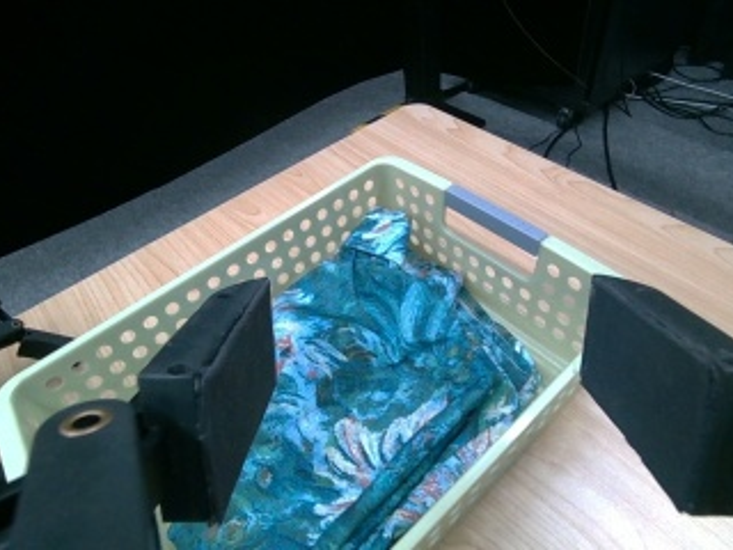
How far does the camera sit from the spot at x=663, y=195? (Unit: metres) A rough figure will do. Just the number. 1.40
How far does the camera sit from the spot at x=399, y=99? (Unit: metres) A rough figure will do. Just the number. 1.84
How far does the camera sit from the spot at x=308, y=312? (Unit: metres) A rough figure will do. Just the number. 0.33
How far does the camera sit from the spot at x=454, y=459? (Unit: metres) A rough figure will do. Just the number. 0.27
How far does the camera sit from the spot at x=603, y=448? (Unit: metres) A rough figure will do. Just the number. 0.29
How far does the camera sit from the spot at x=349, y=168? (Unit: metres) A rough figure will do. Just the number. 0.52
